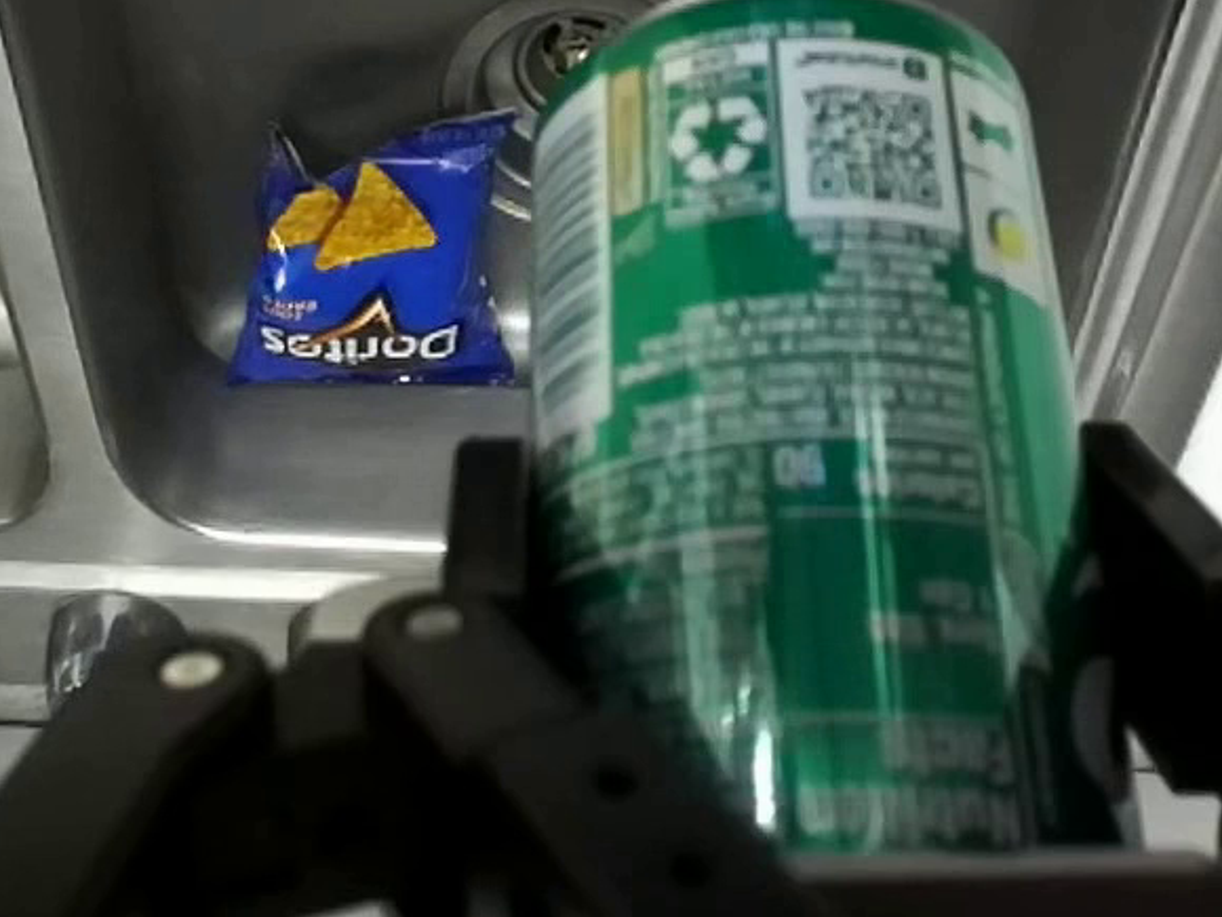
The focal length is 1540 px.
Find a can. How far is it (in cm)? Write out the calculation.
Position in the image: (805, 410)
Endpoints: (535, 422), (1074, 411)
Size in the image = sqrt((1074 - 535)^2 + (422 - 411)^2) = 539 px
True size ≈ 5.2 cm
Distance = focal length * true size / size in the image = 1540 * 5.2 / 539 = 14.9 cm
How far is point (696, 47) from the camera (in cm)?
15.7
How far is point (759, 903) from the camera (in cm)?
8.4
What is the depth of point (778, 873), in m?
0.09
